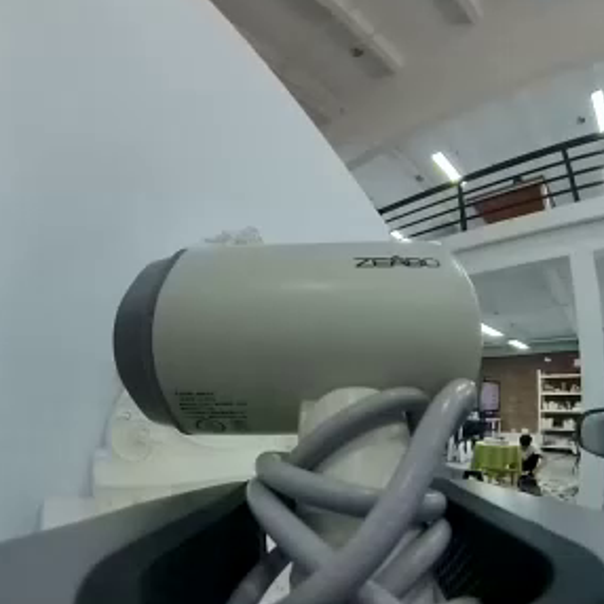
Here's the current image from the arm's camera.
Query: Edge to edge, how wide is the barrel?
Result: I'd put it at 5.7 cm.
Query: What is the depth value of the barrel?
Result: I'd say 9.7 cm.
